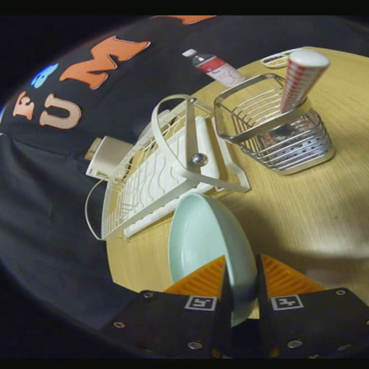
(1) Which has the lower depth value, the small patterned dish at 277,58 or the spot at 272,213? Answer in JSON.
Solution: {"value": "spot at 272,213"}
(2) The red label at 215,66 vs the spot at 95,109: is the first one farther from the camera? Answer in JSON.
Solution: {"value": false}
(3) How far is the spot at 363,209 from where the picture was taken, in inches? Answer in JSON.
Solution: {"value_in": 4.1}
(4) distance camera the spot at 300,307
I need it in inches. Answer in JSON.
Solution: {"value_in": 2.0}
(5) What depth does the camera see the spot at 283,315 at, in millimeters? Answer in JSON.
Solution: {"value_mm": 51}
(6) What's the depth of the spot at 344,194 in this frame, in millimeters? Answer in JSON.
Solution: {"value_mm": 125}
